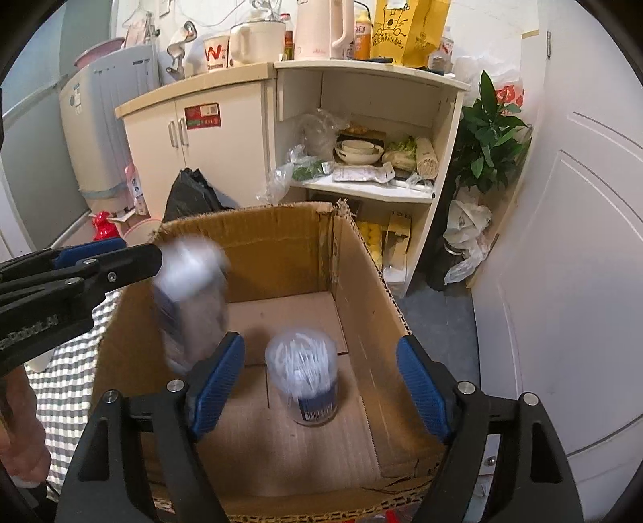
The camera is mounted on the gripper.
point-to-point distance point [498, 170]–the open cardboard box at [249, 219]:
706 millimetres
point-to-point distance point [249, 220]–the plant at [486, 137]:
683 millimetres
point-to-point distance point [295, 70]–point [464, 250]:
858 millimetres
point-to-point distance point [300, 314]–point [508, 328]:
689 millimetres
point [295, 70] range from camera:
539 millimetres
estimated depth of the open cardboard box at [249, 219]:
266 millimetres
